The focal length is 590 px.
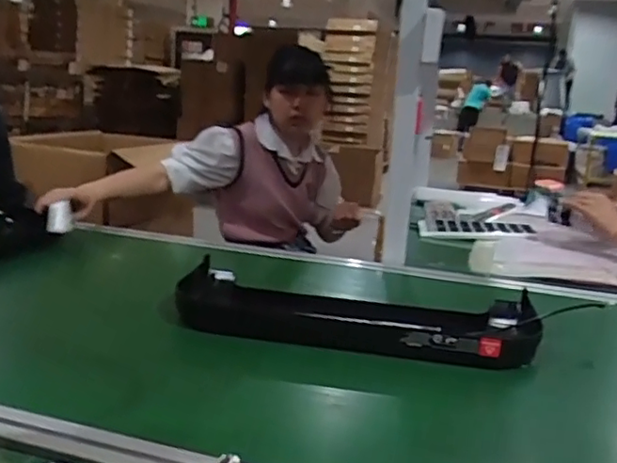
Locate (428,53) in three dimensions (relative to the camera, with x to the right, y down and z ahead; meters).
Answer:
(0.216, -0.321, 1.061)

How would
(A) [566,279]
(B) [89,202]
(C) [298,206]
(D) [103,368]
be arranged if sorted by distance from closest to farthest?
(D) [103,368] → (A) [566,279] → (B) [89,202] → (C) [298,206]

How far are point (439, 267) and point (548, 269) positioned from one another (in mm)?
205

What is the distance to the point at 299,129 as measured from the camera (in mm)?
1491

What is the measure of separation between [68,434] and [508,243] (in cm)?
99.5

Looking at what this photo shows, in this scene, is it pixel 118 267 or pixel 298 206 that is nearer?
pixel 118 267

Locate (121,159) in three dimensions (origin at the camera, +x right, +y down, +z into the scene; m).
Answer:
(-0.654, -0.252, 2.062)

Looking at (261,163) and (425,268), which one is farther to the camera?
(261,163)

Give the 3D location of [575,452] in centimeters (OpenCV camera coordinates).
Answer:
(31.0, 25.6, 68.4)

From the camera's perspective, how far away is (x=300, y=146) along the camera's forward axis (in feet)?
5.14

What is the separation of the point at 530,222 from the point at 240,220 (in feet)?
2.40

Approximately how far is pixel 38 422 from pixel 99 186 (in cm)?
76.6

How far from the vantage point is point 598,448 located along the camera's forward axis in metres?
0.68

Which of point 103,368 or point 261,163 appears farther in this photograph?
point 261,163

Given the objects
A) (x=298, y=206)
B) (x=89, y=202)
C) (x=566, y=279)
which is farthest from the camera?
(x=298, y=206)

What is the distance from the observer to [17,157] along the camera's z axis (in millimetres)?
2015

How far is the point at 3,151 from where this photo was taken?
1.82 metres

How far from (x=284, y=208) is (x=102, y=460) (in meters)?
1.13

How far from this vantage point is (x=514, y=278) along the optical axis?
105.0 cm

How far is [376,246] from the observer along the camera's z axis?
2.92m

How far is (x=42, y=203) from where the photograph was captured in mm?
1151

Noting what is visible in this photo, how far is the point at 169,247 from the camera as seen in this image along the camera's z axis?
3.847ft

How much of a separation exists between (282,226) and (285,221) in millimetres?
16
